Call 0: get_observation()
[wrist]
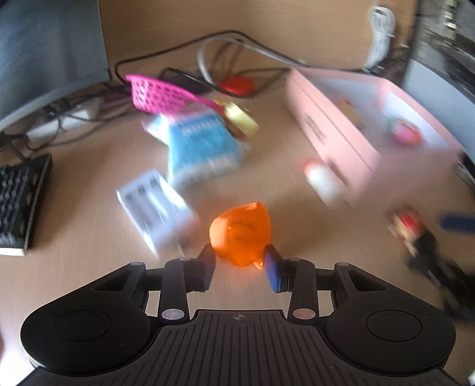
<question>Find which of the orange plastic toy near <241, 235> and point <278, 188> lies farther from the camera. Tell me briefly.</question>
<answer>The farther one is point <278, 188>.</answer>
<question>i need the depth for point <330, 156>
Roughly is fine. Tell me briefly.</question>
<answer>That's 22 cm.</answer>
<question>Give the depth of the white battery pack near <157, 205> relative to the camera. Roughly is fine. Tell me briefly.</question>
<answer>Around 19 cm.</answer>
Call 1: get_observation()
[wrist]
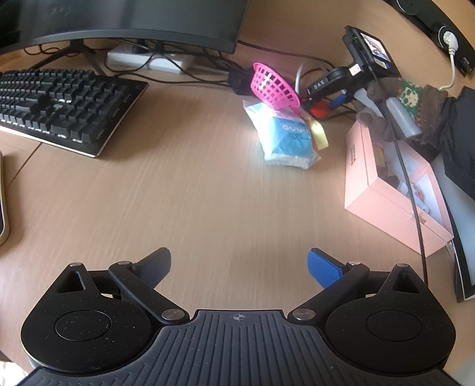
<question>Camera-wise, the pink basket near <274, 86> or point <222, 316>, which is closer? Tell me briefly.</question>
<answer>I'd say point <222, 316>.</answer>
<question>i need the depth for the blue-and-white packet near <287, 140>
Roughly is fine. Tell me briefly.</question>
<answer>About 25 cm from the camera.</answer>
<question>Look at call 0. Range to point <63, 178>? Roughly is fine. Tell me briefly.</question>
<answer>Close to 23 cm.</answer>
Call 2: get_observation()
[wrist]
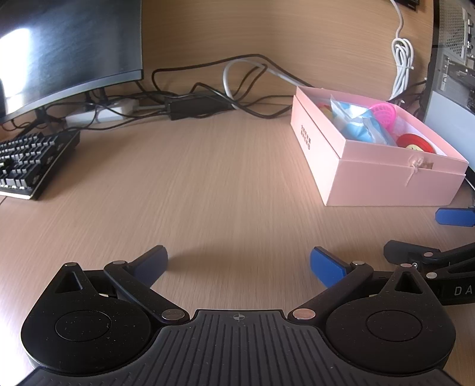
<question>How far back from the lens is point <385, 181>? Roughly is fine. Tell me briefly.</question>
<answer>It's roughly 17 cm from the lens.</answer>
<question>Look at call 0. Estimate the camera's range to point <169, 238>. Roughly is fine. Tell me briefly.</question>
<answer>Around 18 cm.</answer>
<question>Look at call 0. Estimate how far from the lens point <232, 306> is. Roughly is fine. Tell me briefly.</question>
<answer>15 cm.</answer>
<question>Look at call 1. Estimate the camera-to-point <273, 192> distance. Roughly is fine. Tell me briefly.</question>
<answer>It's roughly 25 cm from the lens.</answer>
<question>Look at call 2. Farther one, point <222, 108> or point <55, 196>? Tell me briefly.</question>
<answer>Point <222, 108> is the more distant one.</answer>
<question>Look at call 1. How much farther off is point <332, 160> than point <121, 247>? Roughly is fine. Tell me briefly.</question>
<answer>By about 15 cm.</answer>
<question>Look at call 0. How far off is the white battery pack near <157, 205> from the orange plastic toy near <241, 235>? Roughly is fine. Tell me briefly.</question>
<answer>It comes to 10 cm.</answer>
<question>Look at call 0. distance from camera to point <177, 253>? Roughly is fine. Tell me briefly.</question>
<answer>About 18 cm from the camera.</answer>
